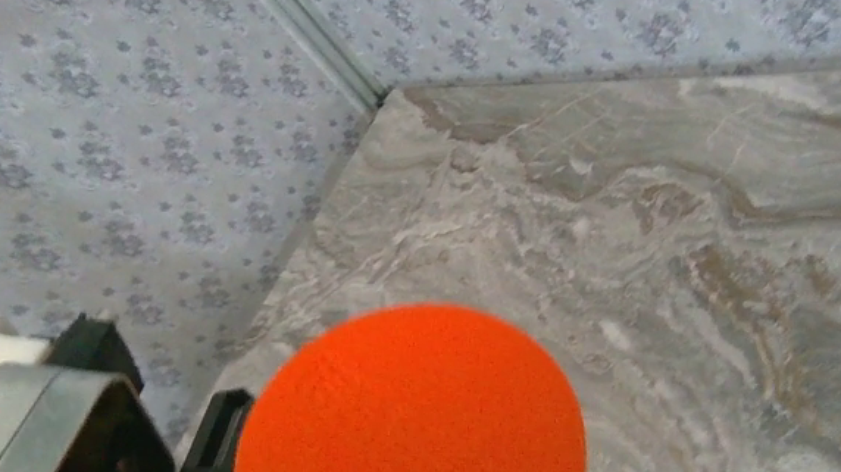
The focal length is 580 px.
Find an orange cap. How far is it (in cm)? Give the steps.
Pixel: (410, 456)
Endpoints: (235, 466), (584, 466)
Size in the image = 584 − 235 = 349 px
Physical size ≈ 4.5 cm
Distance = focal length × physical size / size in the image = 580 × 4.5 / 349 = 7.5 cm
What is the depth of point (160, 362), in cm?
70.8
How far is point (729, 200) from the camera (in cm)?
43.9
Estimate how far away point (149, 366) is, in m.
0.698
